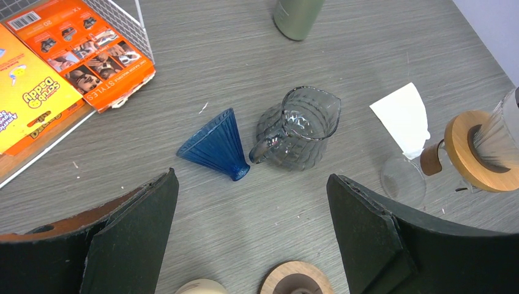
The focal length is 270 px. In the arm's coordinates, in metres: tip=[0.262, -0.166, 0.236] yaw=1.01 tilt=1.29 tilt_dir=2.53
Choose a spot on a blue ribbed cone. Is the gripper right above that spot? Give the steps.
Blue ribbed cone: pixel (211, 149)
Where the gripper would land: (222, 228)
Offset right in the picture ≈ -0.024 m
Offset up in the picture ≈ 0.084 m
Picture right, in the arm's axes = (cos(yaw), sin(yaw)) = (cos(1.01), sin(1.01)) = (0.532, 0.847)
Picture up, in the arm's axes = (-sin(yaw), cos(yaw)) = (-0.847, 0.532)
Move = offset right × picture right + offset up × picture up = -0.024 × (0.532, 0.847) + 0.084 × (-0.847, 0.532) = (-0.084, 0.024) m
Target = tip + move = (0.262, -0.166) + (-0.084, 0.024) = (0.178, -0.142) m
Distance to move = √((-0.084)² + 0.024²) = 0.087 m
Lined up (within 0.02 m)? 0.087 ≥ 0.02, so no
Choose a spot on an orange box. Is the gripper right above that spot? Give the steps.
Orange box: pixel (60, 27)
Where the gripper would land: (222, 228)
Offset right in the picture ≈ -0.245 m
Offset up in the picture ≈ 0.256 m
Picture right, in the arm's axes = (cos(yaw), sin(yaw)) = (cos(1.01), sin(1.01)) = (0.532, 0.847)
Picture up, in the arm's axes = (-sin(yaw), cos(yaw)) = (-0.847, 0.532)
Move = offset right × picture right + offset up × picture up = -0.245 × (0.532, 0.847) + 0.256 × (-0.847, 0.532) = (-0.347, -0.071) m
Target = tip + move = (0.262, -0.166) + (-0.347, -0.071) = (-0.085, -0.237) m
Distance to move = √((-0.347)² + (-0.071)²) = 0.354 m
Lined up (within 0.02 m)? 0.354 ≥ 0.02, so no
